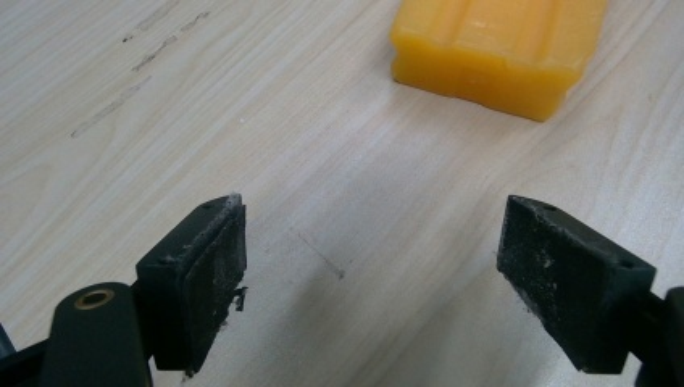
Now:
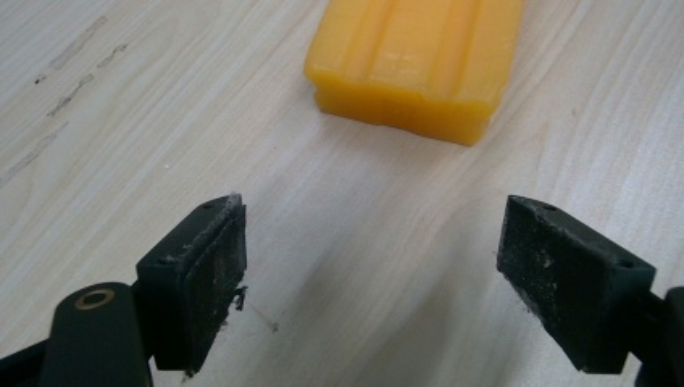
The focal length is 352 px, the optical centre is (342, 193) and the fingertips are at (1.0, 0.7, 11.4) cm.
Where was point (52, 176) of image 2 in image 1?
[133, 123]
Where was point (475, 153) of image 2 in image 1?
[546, 129]
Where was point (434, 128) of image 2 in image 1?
[509, 100]
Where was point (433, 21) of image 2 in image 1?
out of view
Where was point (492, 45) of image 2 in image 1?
[579, 18]
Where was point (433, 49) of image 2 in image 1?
[518, 18]
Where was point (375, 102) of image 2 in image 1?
[454, 69]
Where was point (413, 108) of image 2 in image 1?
[492, 78]
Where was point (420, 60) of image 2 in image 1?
[506, 28]
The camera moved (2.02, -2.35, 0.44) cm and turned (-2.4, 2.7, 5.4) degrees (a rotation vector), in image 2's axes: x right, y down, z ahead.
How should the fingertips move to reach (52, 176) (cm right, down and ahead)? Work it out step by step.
Match in image 1: (133, 123)
Lens distortion: small
Without the rotation = (133, 123) rotated by (2.4, -2.7, -5.4) degrees = (101, 127)
Parallax in x = 101 − 52 = 49 px
Pixels from centre = 101 − 342 = -241 px
Depth = (focal length × move right − pixels from centre × move ahead) / parallax = (352 × 2.02 − (-241) × 0.44) / 49 = (711.04 − (-106.04)) / 49 = 817.08 / 49 = 16.7 cm
Right of the camera = (x − centre x) × depth / focal length = (52 − 342) × 16.7 / 352 = -13.8 cm
Down from the camera = (y − centre y) × depth / focal length = (176 − 193) × 16.7 / 352 = -0.8 cm
Offset = (right, down, depth) − fingertips = (-13.8, -0.8, 16.7) − (1.0, 0.7, 11.4) = (-14.8, -1.5, 5.3) cm
If I closed now, would that point be between the fingertips? no
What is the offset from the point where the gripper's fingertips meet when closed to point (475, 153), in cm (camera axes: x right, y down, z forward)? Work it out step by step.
Match in image 1: (546, 129)
Lens distortion: small
Without the rotation = (546, 129) rotated by (2.4, -2.7, -5.4) degrees = (519, 98)
Parallax in y = 98 − 153 = -55 px
Pixels from centre = 98 − 193 = -95 px
Depth = (focal length × move down − pixels from centre × move ahead) / parallax = (352 × (-2.35) − (-95) × 0.44) / (-55) = (-827.2 − (-41.8)) / (-55) = -785.4 / (-55) = 14.3 cm
Right of the camera = (x − centre x) × depth / focal length = (475 − 342) × 14.3 / 352 = 5.4 cm
Down from the camera = (y − centre y) × depth / focal length = (153 − 193) × 14.3 / 352 = -1.6 cm
Offset = (right, down, depth) − fingertips = (5.4, -1.6, 14.3) − (1.0, 0.7, 11.4) = (4.4, -2.3, 2.9) cm
If I closed now, would that point be between the fingertips? no
